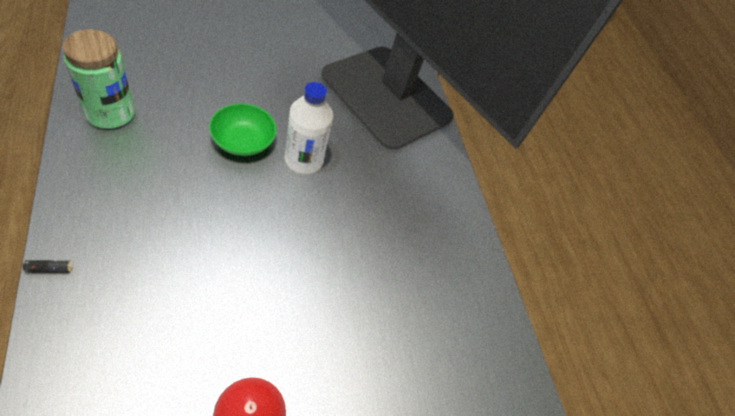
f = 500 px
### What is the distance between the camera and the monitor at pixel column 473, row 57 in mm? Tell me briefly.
Roughly 717 mm from the viewpoint.

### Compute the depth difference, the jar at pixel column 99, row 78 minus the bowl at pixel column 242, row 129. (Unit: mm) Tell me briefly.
Something like -132 mm.

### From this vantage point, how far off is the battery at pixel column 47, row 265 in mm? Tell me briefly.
It's roughly 611 mm from the lens.

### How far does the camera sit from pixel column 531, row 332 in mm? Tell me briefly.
It's 716 mm away.

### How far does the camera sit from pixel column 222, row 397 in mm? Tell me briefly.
Close to 530 mm.

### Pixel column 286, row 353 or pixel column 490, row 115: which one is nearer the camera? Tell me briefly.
The nearer one is pixel column 286, row 353.

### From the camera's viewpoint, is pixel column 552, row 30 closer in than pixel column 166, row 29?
yes

